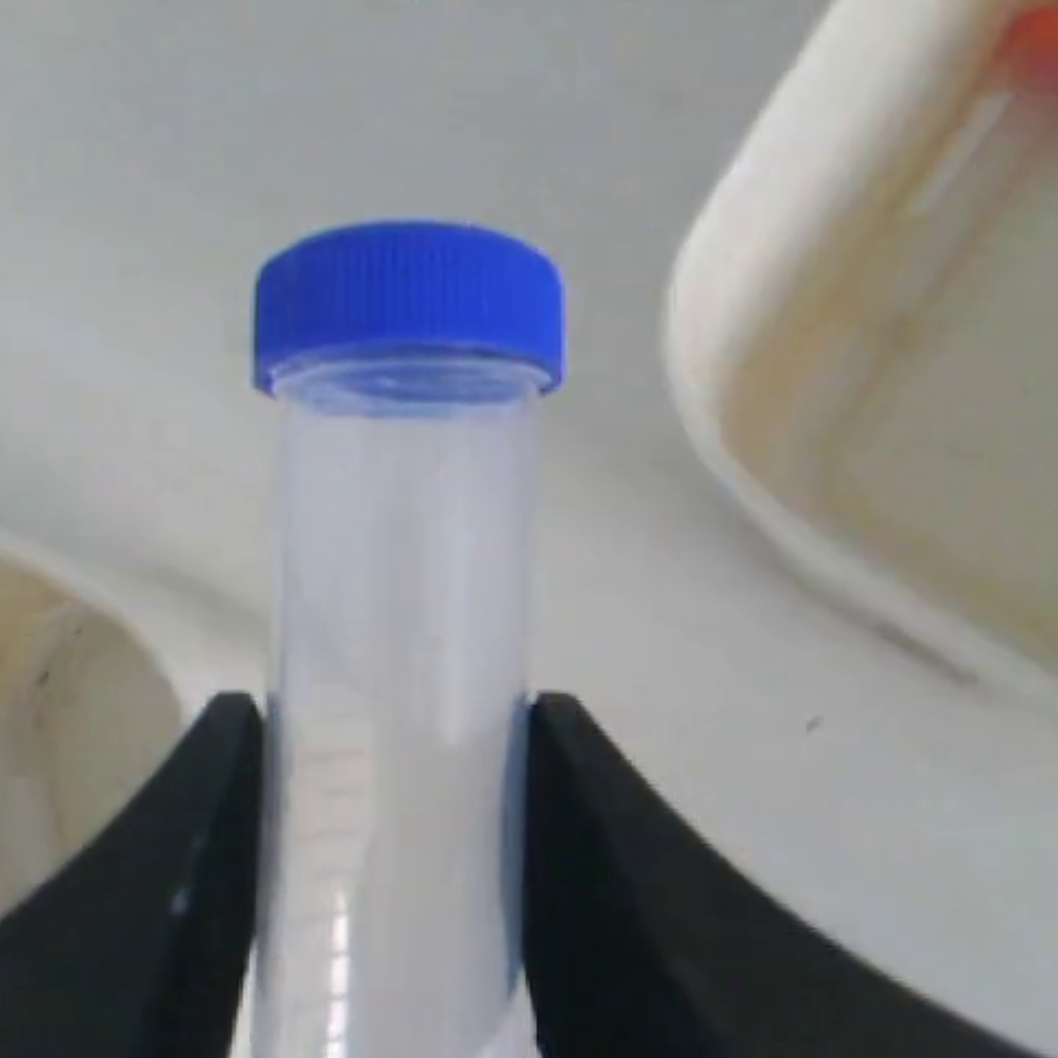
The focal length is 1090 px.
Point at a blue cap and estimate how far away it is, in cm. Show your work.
Location: (383, 288)
Edges: (254, 307), (561, 305)
Apparent span = √((561 - 254)² + (307 - 305)²) = 307 px
True span ≈ 2.9 cm
Distance from the camera = focal length · true span / apparent span = 1090 · 2.9 / 307 = 10.3 cm
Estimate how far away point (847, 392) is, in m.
0.34
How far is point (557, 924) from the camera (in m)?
0.07
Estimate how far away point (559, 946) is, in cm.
7.2
